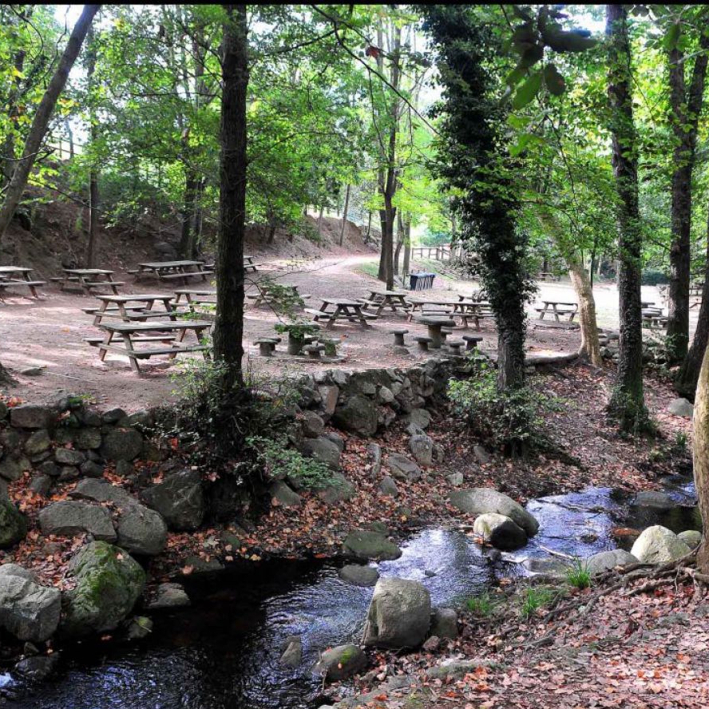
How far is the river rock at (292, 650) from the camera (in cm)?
526.6
